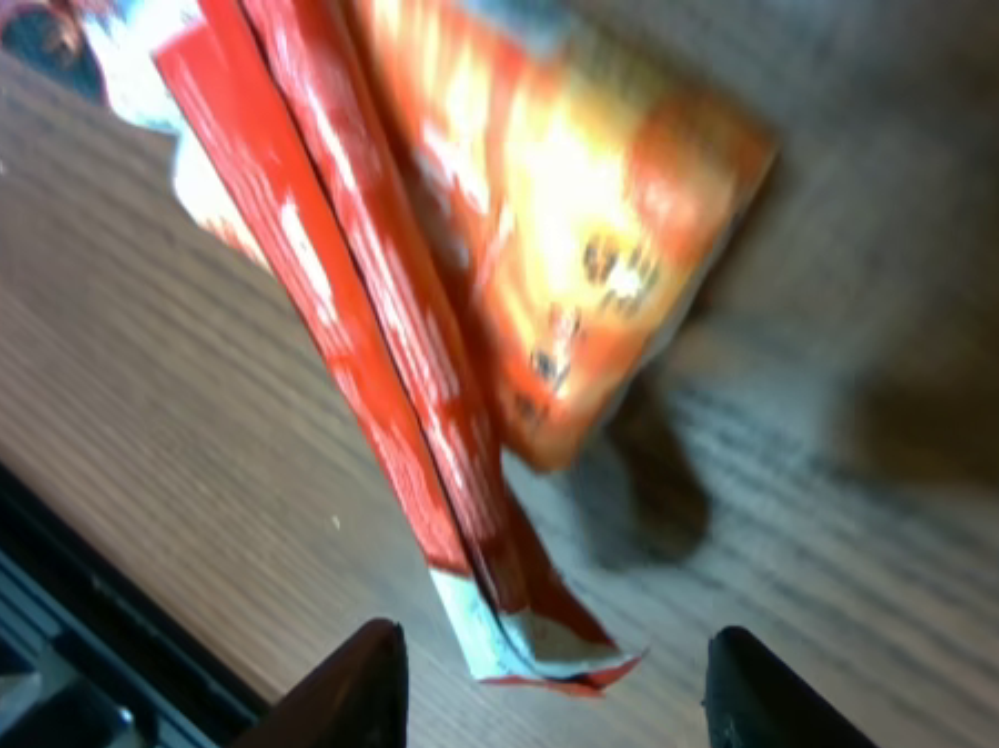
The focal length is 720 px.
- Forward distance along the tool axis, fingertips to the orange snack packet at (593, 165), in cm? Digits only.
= 1
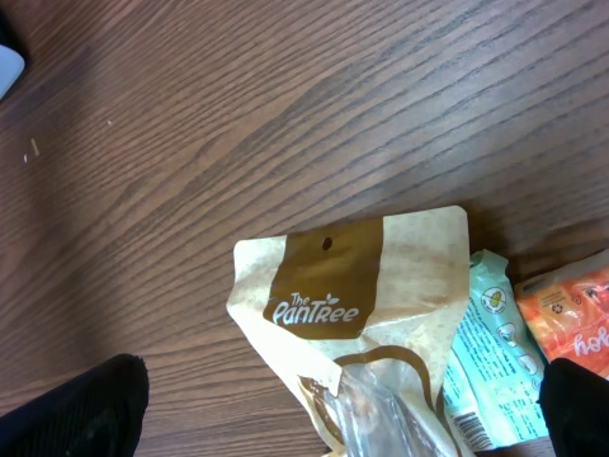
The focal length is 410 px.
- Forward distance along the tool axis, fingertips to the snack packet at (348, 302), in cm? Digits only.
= 10
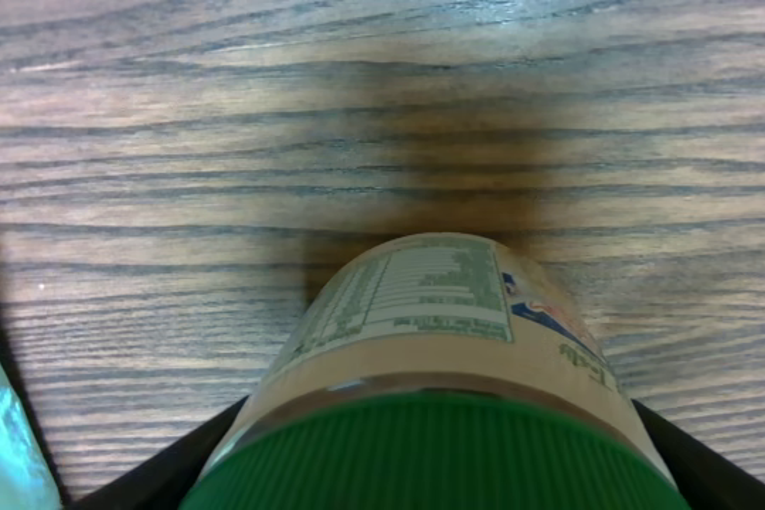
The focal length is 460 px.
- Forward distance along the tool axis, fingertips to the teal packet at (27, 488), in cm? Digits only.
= 1
